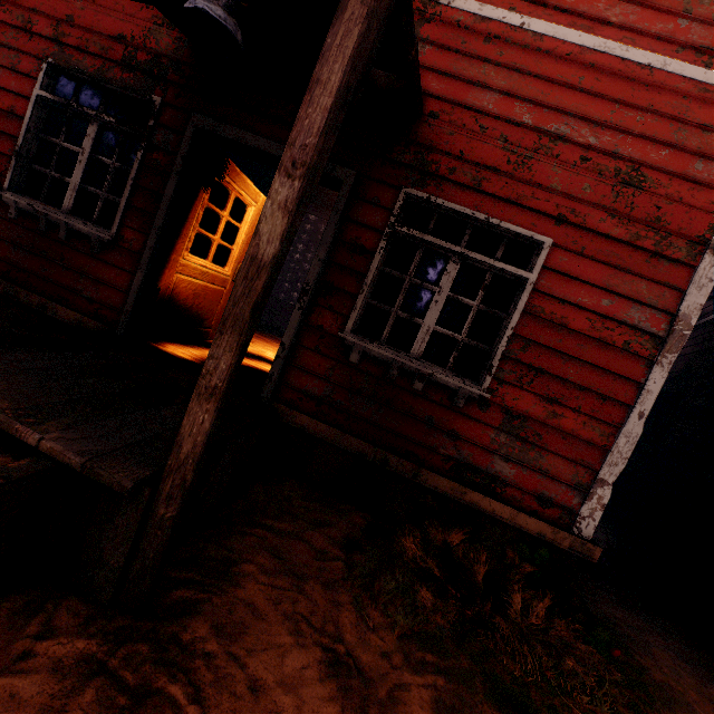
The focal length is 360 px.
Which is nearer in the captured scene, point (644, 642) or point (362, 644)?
point (362, 644)

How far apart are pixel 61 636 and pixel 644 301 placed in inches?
173

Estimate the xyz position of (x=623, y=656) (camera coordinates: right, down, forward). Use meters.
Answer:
(2.20, 2.48, 2.95)

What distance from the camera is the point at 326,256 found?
11.0ft

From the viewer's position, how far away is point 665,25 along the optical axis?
2.99m

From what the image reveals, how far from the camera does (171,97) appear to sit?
11.7ft

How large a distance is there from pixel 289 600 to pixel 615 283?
3.52m

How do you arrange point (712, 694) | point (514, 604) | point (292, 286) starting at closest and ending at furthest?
point (514, 604) → point (712, 694) → point (292, 286)

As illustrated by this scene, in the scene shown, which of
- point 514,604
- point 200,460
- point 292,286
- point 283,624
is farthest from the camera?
point 292,286

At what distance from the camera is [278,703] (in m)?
1.58

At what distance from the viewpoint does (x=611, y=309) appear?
3119 mm

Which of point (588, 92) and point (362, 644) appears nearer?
point (362, 644)

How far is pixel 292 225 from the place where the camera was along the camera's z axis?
64.0 inches

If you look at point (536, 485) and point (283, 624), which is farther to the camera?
point (536, 485)

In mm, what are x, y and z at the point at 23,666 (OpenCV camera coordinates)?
(-1355, 1260, 1453)

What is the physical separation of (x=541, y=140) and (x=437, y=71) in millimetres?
1124

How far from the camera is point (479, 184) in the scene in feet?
10.6

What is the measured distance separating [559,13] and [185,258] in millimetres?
4196

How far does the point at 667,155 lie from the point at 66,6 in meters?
5.99

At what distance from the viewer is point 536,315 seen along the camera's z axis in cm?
320

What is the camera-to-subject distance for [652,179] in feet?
10.0

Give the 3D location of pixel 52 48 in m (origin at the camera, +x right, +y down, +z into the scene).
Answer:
(-3.18, -3.23, 3.73)

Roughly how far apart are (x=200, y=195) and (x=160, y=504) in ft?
10.7
